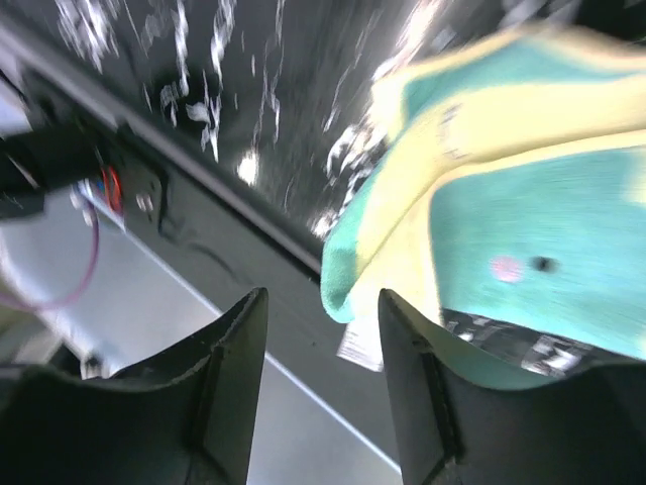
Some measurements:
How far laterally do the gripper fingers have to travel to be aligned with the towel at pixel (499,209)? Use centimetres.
9.0 centimetres right.

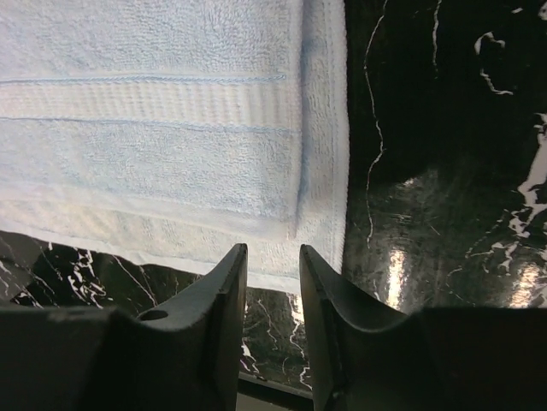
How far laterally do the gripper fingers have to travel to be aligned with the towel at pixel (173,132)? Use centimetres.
5.1 centimetres left.

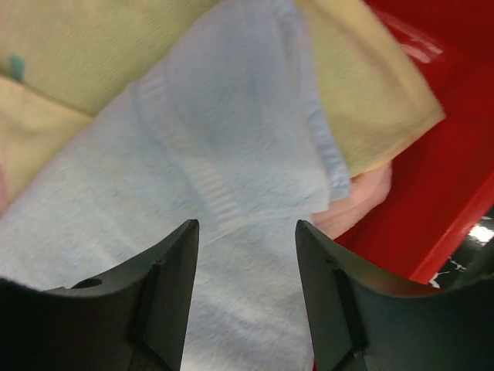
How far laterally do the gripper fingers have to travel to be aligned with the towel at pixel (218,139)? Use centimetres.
1.6 centimetres left.

